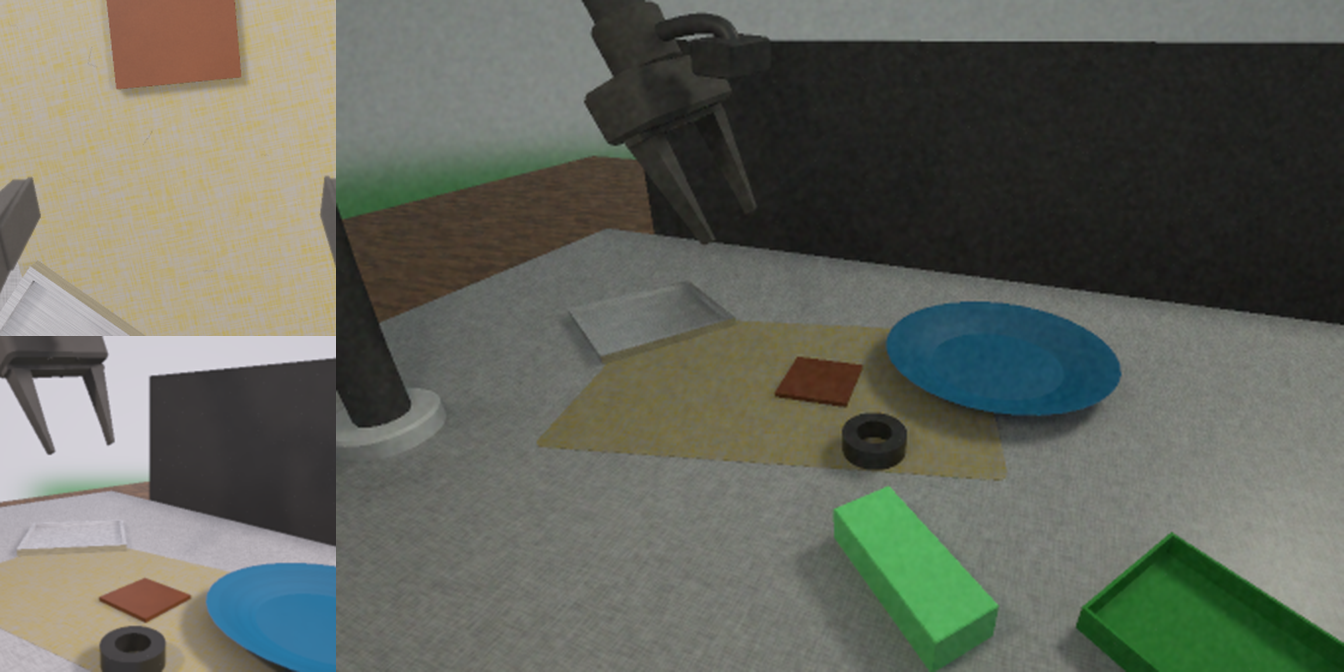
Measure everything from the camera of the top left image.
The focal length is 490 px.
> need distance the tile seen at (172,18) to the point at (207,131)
0.071 metres
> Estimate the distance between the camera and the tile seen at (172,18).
0.291 metres
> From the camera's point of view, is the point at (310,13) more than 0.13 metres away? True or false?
True
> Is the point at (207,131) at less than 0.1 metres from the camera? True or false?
False
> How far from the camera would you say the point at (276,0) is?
0.284 metres
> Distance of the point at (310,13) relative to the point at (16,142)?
0.199 metres
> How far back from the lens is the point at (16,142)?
0.326 metres
